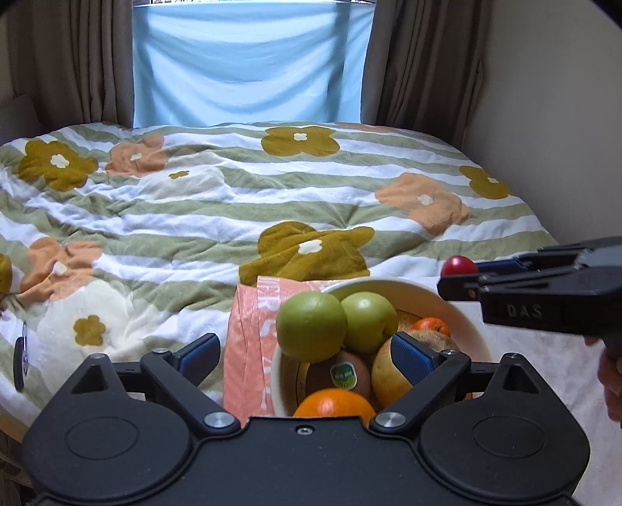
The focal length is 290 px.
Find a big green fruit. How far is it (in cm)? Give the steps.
Position in the image: (311, 322)
Edges: (311, 291), (311, 362)
Size in the image = 362 − 291 = 71 px
Actual size ≈ 5.0 cm
Depth = focal length × actual size ÷ size in the image = 290 × 5.0 ÷ 71 = 20.4 cm
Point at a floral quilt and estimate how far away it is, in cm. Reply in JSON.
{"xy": [130, 236], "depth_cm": 61.7}
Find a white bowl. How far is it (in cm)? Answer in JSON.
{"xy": [411, 297], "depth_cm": 27.0}
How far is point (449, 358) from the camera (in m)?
0.093
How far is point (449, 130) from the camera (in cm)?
124.4
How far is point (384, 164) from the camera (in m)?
0.887
